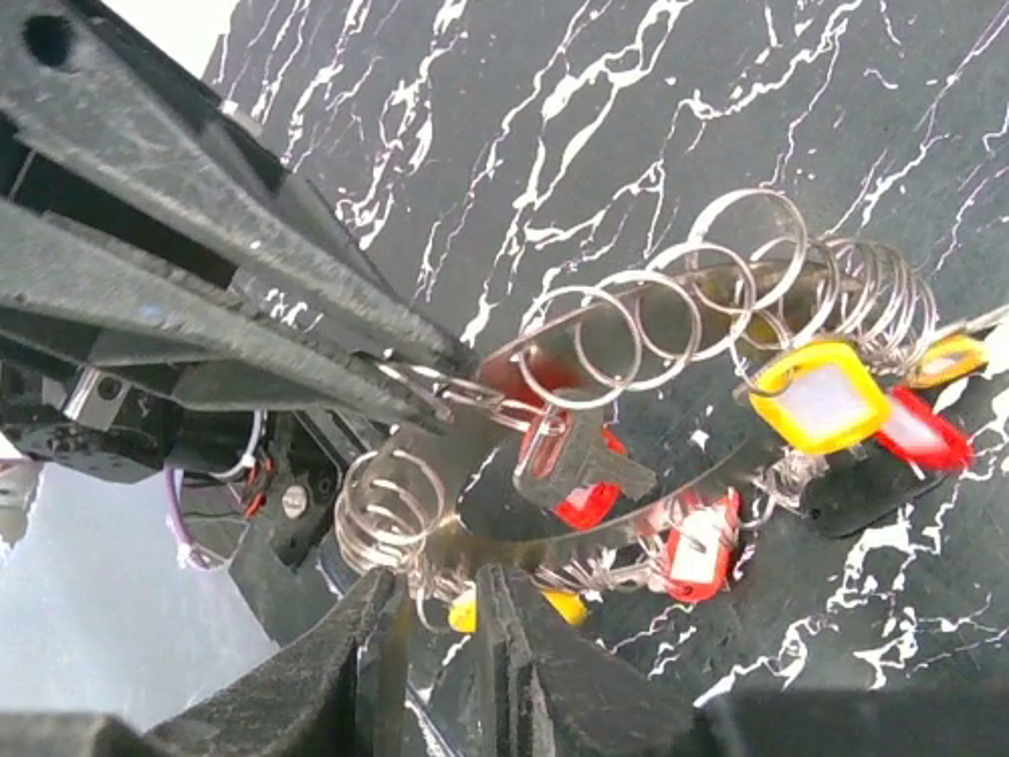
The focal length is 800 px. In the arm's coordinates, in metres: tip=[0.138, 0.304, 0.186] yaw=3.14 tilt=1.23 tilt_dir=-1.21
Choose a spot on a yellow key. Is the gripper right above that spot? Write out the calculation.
Yellow key: pixel (957, 354)
Spot straight below the gripper: (774, 598)
Offset right in the picture ≈ 0.068 m
Offset up in the picture ≈ 0.065 m
Picture right, in the arm's axes = (cos(yaw), sin(yaw)) = (cos(3.14), sin(3.14)) = (-1.000, 0.002)
Picture up, in the arm's axes = (-sin(yaw), cos(yaw)) = (-0.002, -1.000)
Move = offset right × picture right + offset up × picture up = 0.068 × (-1.000, 0.002) + 0.065 × (-0.002, -1.000) = (-0.068, -0.065) m
Goal = tip + move = (0.138, 0.304) + (-0.068, -0.065) = (0.070, 0.239) m
Distance to move = √((-0.068)² + (-0.065)²) = 0.094 m
Lined up (within 0.02 m)? 0.094 ≥ 0.02, so no
